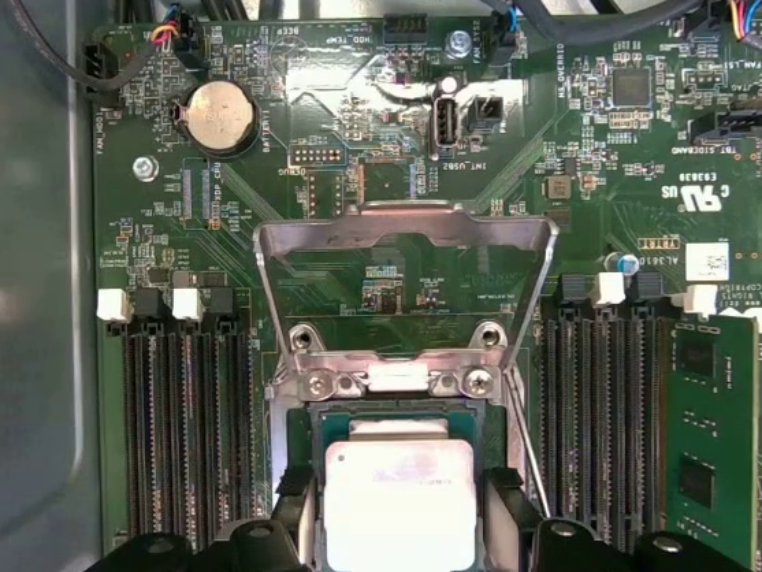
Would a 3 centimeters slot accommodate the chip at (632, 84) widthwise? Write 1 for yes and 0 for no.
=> 1
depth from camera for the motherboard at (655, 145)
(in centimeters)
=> 16.2 centimeters
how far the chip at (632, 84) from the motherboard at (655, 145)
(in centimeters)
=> 2.0 centimeters
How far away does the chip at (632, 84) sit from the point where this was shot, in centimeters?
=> 16.1 centimeters
